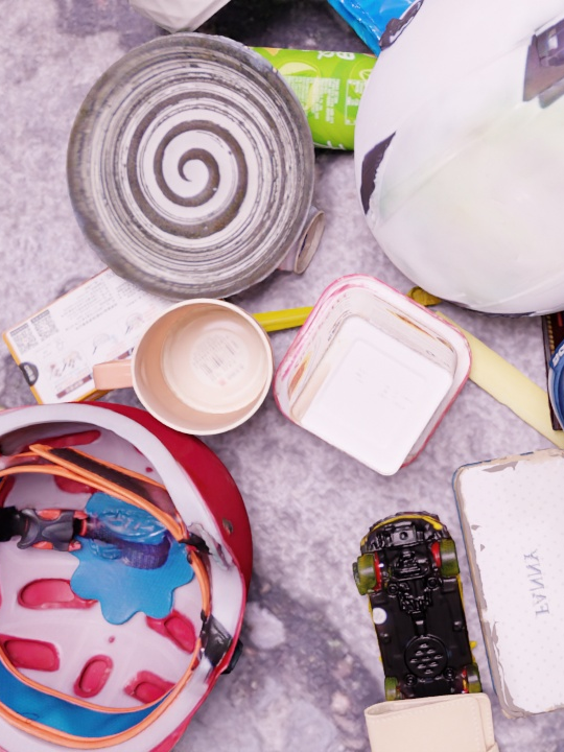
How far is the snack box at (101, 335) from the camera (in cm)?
70.5
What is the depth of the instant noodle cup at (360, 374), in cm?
62.4
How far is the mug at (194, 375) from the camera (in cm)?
62.3
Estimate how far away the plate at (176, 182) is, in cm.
65.7
